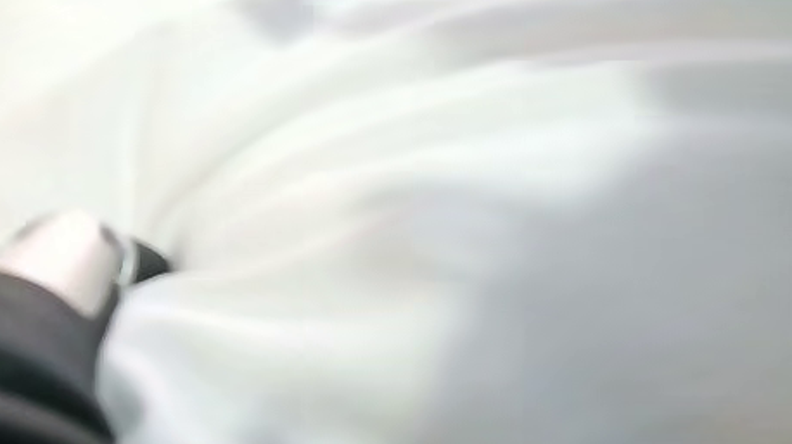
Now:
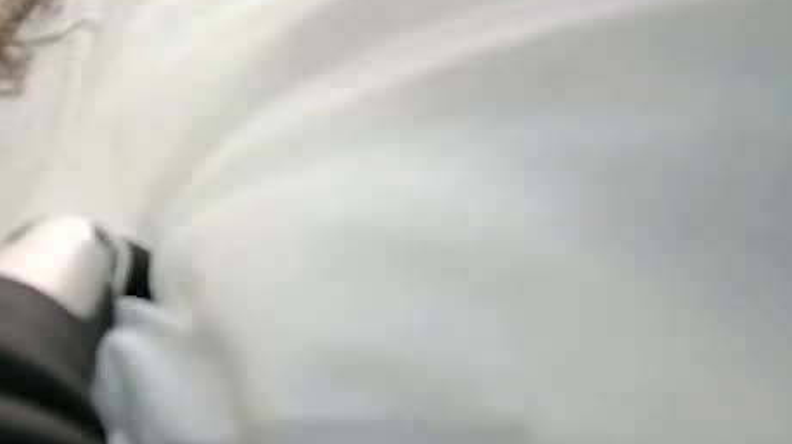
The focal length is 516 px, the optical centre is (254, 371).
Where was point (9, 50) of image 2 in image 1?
out of view
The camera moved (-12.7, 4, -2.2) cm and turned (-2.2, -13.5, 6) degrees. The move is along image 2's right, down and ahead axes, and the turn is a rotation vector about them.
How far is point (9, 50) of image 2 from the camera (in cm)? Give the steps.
In image 1: out of view, so can't triangulate
Depth by eye ≈ 77.5 cm
